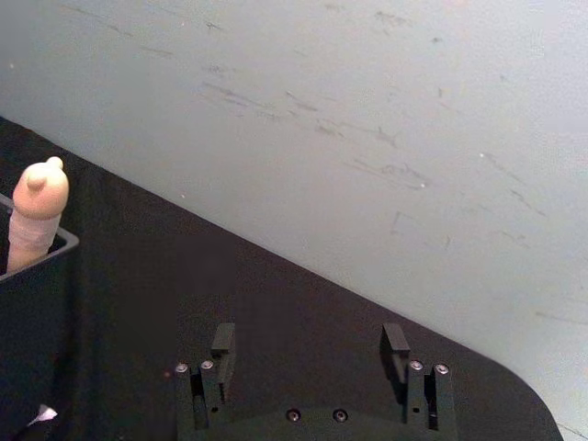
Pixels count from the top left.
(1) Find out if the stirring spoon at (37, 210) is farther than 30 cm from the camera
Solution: No.
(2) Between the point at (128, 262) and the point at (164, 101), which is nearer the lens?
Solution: The point at (128, 262).
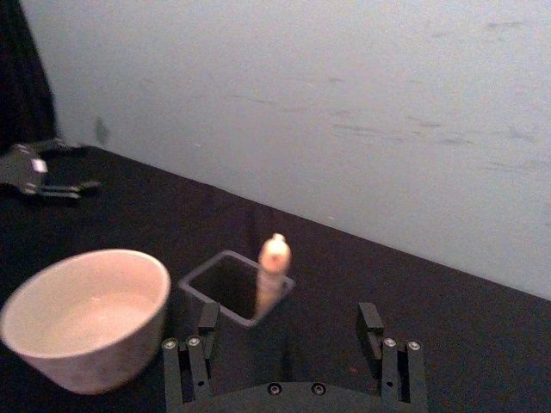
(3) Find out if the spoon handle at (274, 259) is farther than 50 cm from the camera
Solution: No.
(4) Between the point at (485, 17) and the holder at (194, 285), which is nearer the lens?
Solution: The holder at (194, 285).
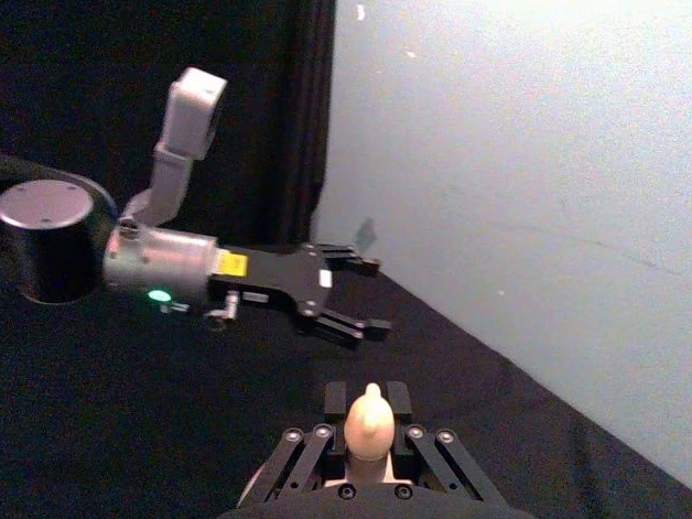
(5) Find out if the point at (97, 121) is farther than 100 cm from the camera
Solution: No.
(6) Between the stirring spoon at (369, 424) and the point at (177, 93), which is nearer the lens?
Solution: The stirring spoon at (369, 424).
